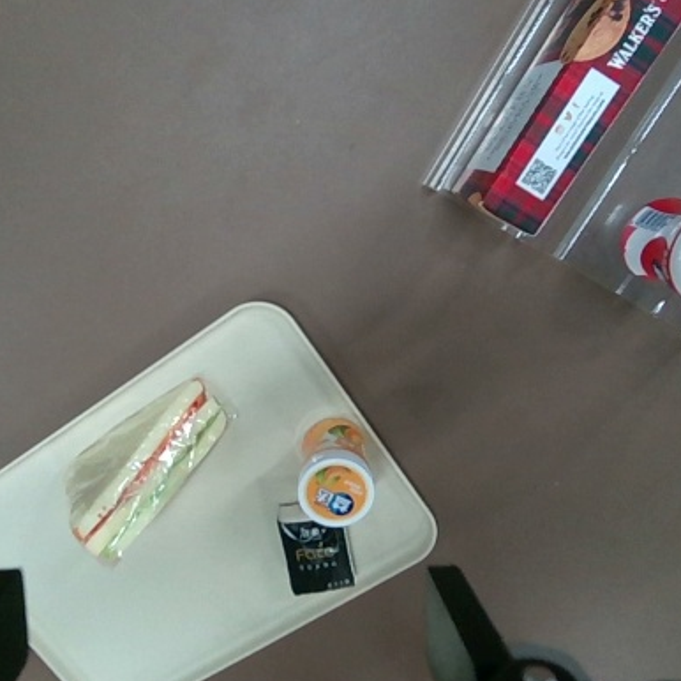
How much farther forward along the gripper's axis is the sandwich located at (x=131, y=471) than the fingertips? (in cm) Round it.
39 centimetres
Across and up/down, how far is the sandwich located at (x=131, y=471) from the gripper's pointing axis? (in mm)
108 millimetres left, 105 millimetres down
